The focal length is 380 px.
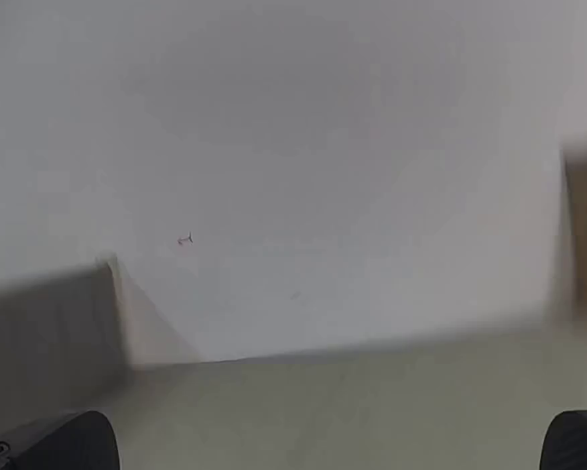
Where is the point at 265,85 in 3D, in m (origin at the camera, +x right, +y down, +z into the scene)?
(-0.092, -0.454, 1.103)

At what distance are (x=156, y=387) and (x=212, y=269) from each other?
41.2 cm

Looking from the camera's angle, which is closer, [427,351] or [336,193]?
[427,351]

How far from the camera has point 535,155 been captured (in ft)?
3.407

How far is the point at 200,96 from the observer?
1.125 meters

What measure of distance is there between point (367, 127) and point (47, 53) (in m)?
1.223

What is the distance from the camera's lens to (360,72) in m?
1.073

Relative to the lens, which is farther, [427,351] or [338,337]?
[338,337]

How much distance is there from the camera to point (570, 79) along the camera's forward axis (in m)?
0.995

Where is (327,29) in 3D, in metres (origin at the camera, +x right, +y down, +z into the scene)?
(0.095, -0.635, 1.069)

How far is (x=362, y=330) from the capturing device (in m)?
1.128

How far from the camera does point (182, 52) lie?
3.666 feet

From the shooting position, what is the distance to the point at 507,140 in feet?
3.427

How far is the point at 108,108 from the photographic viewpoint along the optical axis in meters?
1.157

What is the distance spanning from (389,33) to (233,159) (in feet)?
2.043

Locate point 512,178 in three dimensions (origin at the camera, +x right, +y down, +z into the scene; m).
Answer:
(0.681, -0.179, 1.054)

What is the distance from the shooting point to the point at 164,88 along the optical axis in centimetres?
113.3

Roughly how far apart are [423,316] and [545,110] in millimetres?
793

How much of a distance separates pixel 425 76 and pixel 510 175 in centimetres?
40.9

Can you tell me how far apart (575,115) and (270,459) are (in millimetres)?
1332
